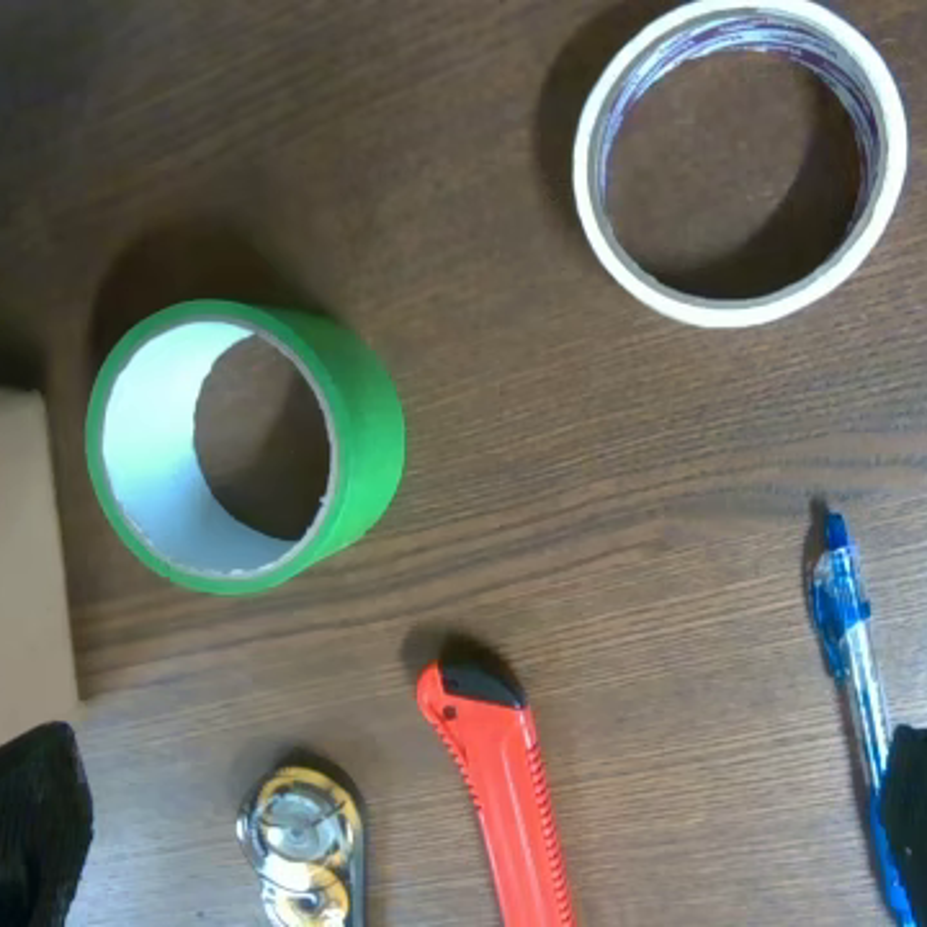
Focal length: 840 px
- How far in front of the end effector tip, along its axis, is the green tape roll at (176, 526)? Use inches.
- Around 6.7 inches.
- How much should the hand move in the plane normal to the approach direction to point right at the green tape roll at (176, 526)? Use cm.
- Left by 10.6 centimetres / down by 6.4 centimetres.
